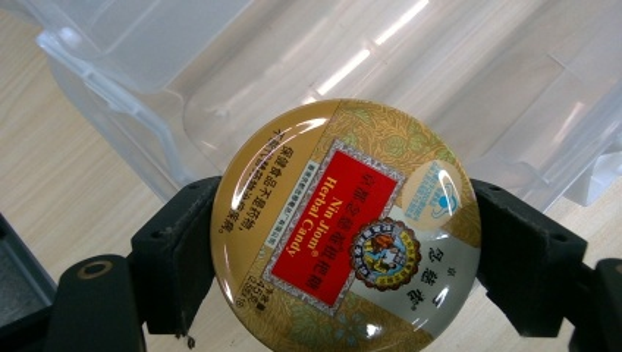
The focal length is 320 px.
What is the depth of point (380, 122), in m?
0.079
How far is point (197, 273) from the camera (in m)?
0.076
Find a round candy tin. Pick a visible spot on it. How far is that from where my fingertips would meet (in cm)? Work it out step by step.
Where the fingertips would meet: at (339, 194), depth: about 11.2 cm
Round candy tin: at (346, 216), depth: about 7.8 cm
Forward = object depth - fingertip depth = 7.8 - 11.2 = -3.4 cm
Right of the fingertips: about -0.2 cm
Down from the fingertips: about 0.3 cm
Distance = sqrt(forward^2 + right^2 + down^2) = sqrt((-3.4)^2 + (-0.2)^2 + 0.3^2) = 3.4 cm
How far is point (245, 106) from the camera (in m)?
0.222
